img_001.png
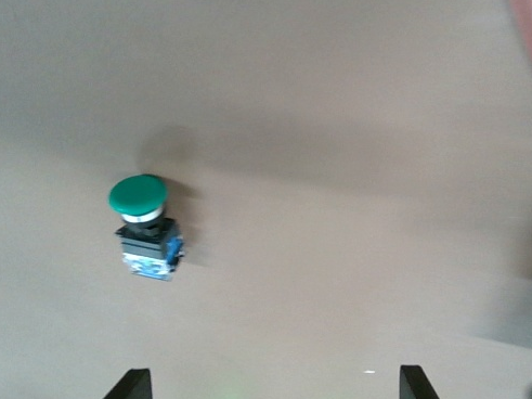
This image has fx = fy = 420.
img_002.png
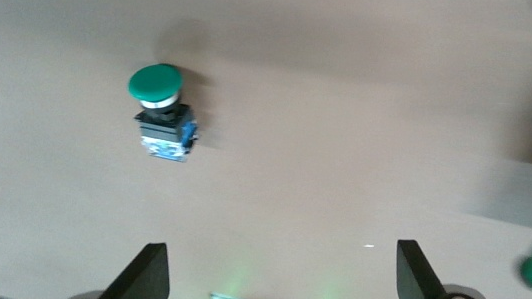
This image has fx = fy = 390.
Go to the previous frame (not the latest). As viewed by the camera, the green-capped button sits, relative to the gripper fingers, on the left.
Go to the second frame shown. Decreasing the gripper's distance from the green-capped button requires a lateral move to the left.
